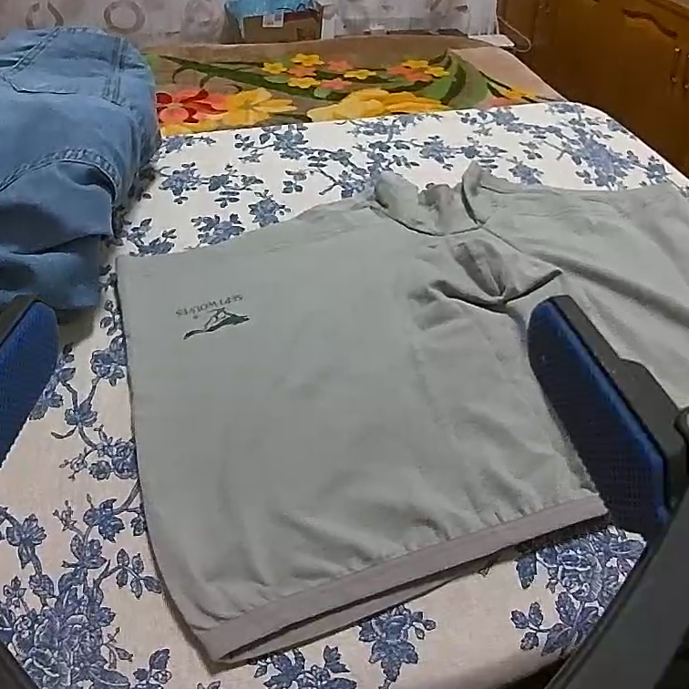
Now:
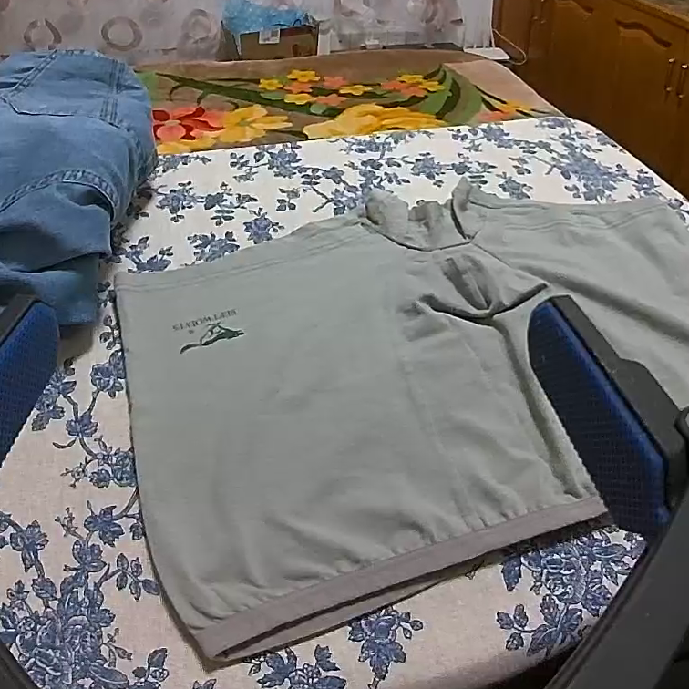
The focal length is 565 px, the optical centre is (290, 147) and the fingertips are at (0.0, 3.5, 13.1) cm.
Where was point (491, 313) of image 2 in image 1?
[505, 299]
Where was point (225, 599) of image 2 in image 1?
[231, 599]
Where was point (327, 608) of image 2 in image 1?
[337, 607]
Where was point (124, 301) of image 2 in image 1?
[125, 285]
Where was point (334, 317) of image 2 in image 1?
[343, 303]
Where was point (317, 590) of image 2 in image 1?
[327, 588]
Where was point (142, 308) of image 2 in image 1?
[144, 292]
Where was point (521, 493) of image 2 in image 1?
[538, 488]
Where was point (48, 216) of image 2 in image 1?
[48, 196]
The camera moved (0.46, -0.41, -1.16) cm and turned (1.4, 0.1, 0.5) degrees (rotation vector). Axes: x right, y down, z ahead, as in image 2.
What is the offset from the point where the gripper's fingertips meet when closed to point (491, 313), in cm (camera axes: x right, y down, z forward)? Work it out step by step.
In image 1: (505, 299)
Lens distortion: large, but it mostly cancels out here
Without the rotation = (505, 299) rotated by (-1.4, -0.1, -0.5) degrees = (507, 312)
Parallax in x = 507 - 491 = 16 px
Pixels from centre = 507 - 290 = 217 px
Depth = (focal length * move right - pixels from centre * move ahead) / parallax = (565 * 0.46 - 217 * (-1.16)) / 16 = (259.9 - (-251.72)) / 16 = 511.62 / 16 = 32.0 cm
Right of the camera: about 12.3 cm
Down from the camera: about 10.1 cm
Offset = (right, down, depth) - fingertips = (12.3, 10.1, 32.0) - (0.0, 3.5, 13.1) = (12.3, 6.6, 18.9) cm
Would the fingertips close on that exact spot? no
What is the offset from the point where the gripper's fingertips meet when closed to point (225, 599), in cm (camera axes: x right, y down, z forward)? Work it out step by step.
In image 1: (231, 599)
Lens distortion: too large to triangulate
Depth by eye: about 17.5 cm
Right of the camera: about -2.7 cm
Down from the camera: about 18.6 cm
Offset = (right, down, depth) - fingertips = (-2.7, 18.6, 17.5) - (0.0, 3.5, 13.1) = (-2.7, 15.1, 4.4) cm
Would the fingertips close on that exact spot? no
